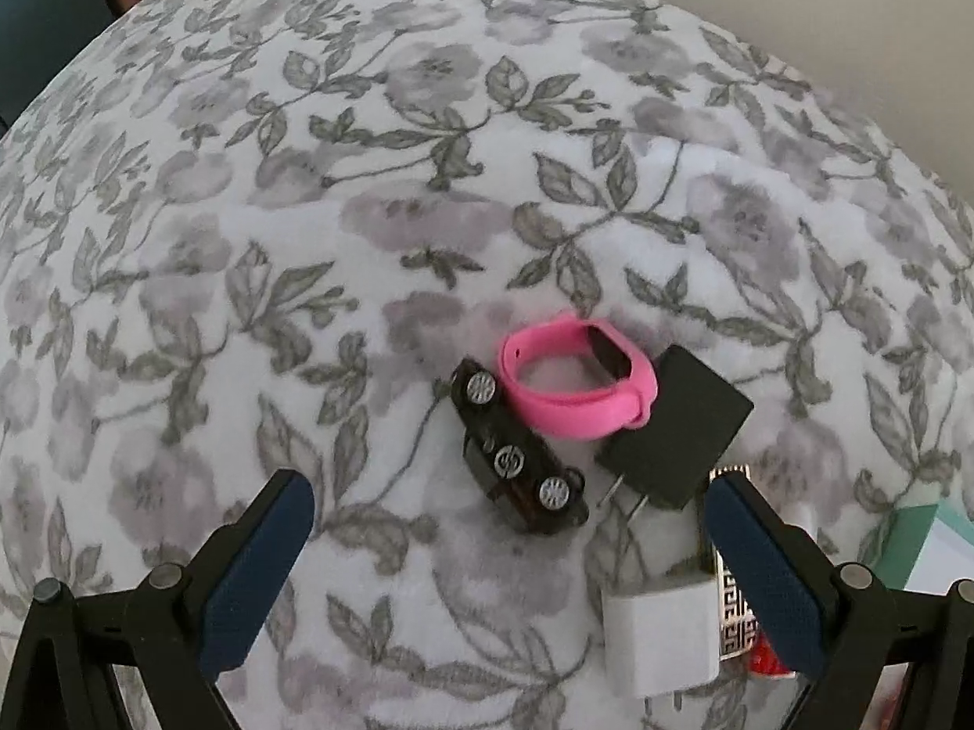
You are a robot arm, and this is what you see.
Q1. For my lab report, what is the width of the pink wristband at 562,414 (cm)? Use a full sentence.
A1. The span of the pink wristband at 562,414 from edge to edge is 5 centimetres.

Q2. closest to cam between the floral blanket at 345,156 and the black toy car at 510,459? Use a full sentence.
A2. Of the floral blanket at 345,156 and the black toy car at 510,459, nearest the camera position is the black toy car.

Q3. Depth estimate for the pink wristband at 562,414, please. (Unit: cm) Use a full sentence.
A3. The distance between the lens and the pink wristband at 562,414 is 15 centimetres.

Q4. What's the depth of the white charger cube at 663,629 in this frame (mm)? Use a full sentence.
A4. The camera is separated from the white charger cube at 663,629 by 140 millimetres.

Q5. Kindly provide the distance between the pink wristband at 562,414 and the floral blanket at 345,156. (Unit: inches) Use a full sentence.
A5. In the real scene, the pink wristband at 562,414 and the floral blanket at 345,156 are separated by 7 inches, point to point.

